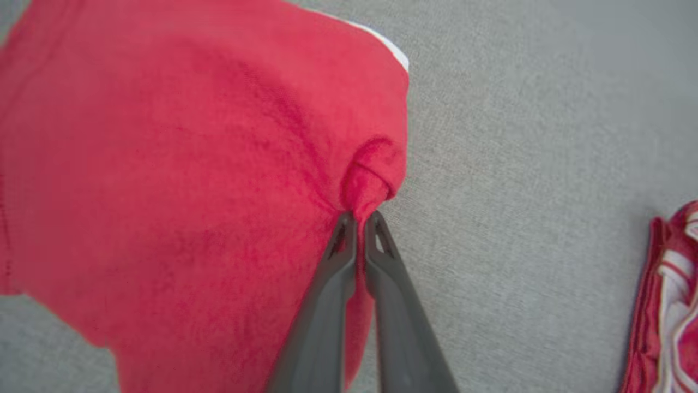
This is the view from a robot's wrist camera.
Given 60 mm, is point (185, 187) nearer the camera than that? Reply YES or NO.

NO.

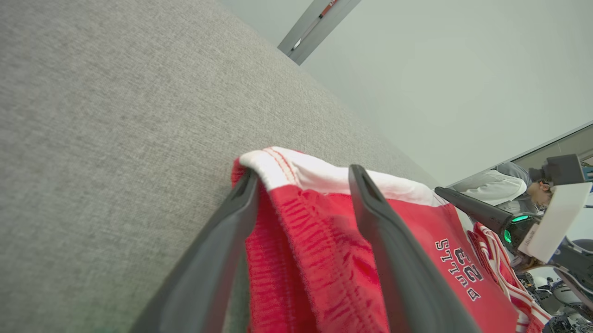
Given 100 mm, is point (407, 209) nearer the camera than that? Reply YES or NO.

NO.

